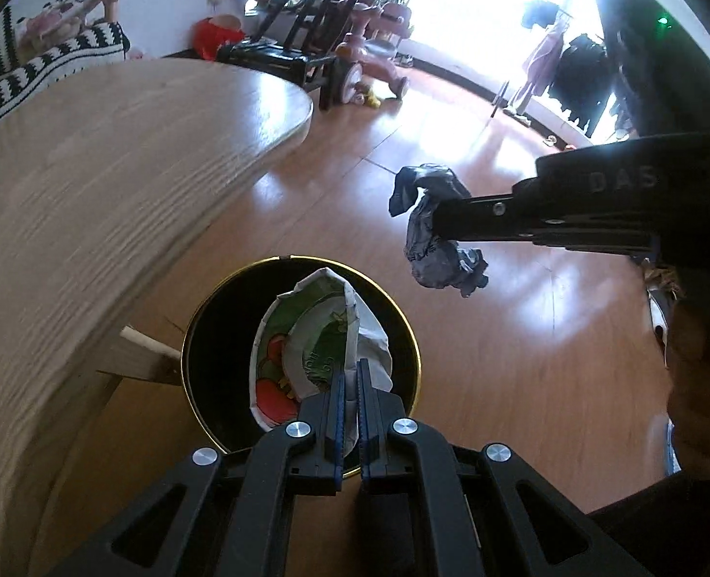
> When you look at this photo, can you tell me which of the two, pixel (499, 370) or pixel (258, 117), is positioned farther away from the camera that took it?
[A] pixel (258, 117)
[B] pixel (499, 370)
[B]
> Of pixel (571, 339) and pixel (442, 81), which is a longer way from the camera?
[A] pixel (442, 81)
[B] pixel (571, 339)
[A]
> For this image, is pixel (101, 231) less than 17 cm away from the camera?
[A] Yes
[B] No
[A]
